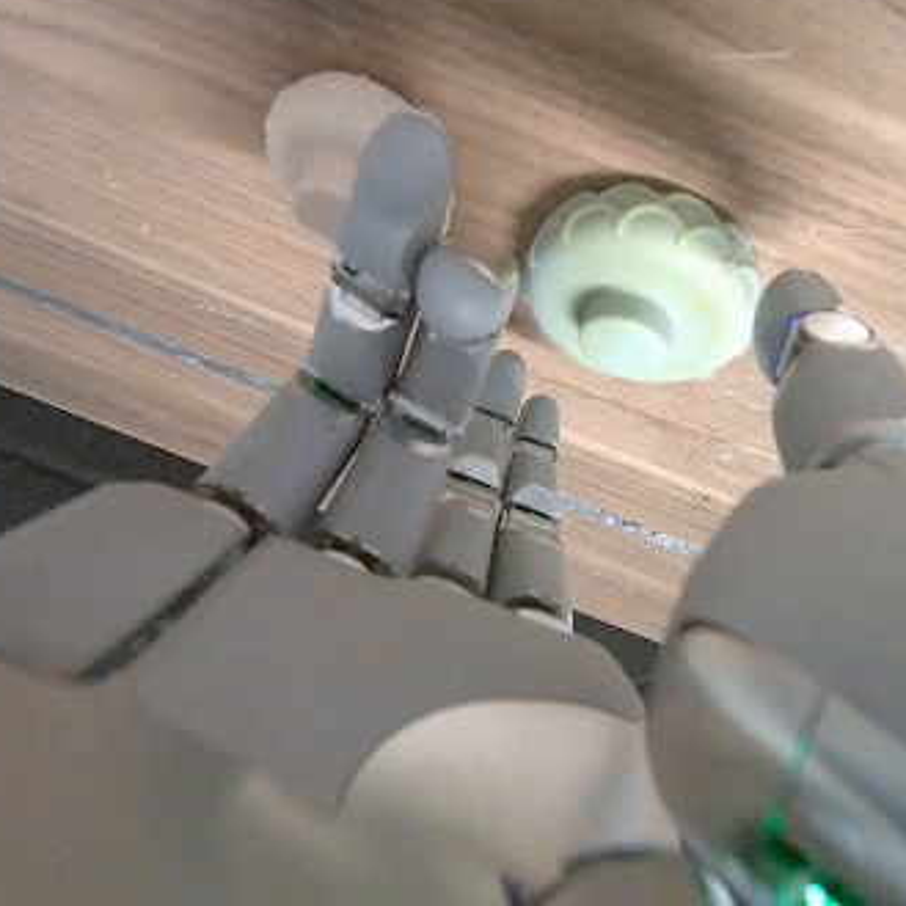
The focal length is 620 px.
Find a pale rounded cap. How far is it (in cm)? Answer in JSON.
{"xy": [640, 262], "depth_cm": 14.5}
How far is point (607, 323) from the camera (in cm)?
15.5
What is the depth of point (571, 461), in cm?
29.6
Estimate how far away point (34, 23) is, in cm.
16.8
